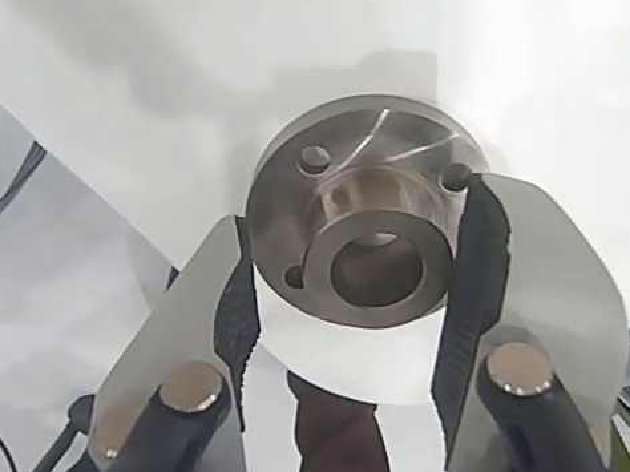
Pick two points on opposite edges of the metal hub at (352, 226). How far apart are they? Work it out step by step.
Real size ≈ 4.7 cm
Opposite edges: (323, 322), (393, 96)
Apparent size = √((393 − 323)² + (322 − 96)²) = 237 px
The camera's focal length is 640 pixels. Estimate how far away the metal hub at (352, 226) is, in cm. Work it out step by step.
Depth = focal length × real size / apparent size = 640 × 4.7 / 237 = 12.7 cm
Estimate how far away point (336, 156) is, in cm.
12.5
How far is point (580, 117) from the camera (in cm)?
13.2
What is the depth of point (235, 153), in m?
0.136
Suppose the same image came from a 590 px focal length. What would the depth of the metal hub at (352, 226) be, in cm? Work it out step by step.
Depth = focal length × real size / apparent size = 590 × 4.7 / 237 = 11.7 cm
